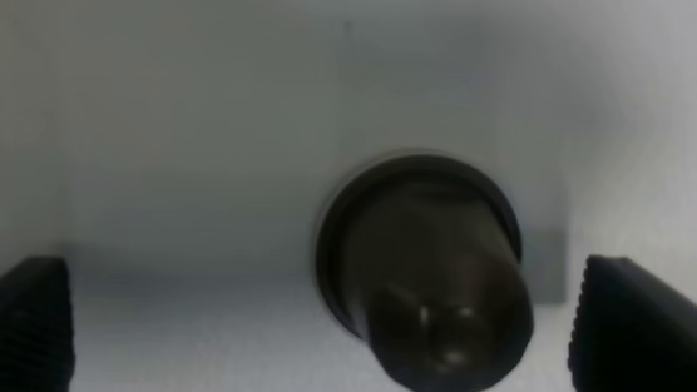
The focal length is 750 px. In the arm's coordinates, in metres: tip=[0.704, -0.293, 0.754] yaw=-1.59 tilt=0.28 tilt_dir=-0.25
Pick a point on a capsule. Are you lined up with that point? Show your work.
Capsule: at (426, 277)
Going straight down, the gripper lands at: (331, 305)
Error right in the image ≈ 0.011 m
Error up in the image ≈ 0.013 m
Image right, in the arm's axes = (cos(yaw), sin(yaw)) = (cos(-1.59), sin(-1.59)) = (-0.019, -1.000)
Image up, in the arm's axes = (-sin(yaw), cos(yaw)) = (1.000, -0.019)
Move = error right × image right + error up × image up = 0.011 × (-0.019, -1.000) + 0.013 × (1.000, -0.019) = (0.013, -0.011) m
Goal = tip + move = (0.704, -0.293) + (0.013, -0.011) = (0.717, -0.304) m
Length of the move = √(0.013² + (-0.011)²) = 0.017 m
Lined up (within 0.02 m)? 0.017 < 0.02, so yes
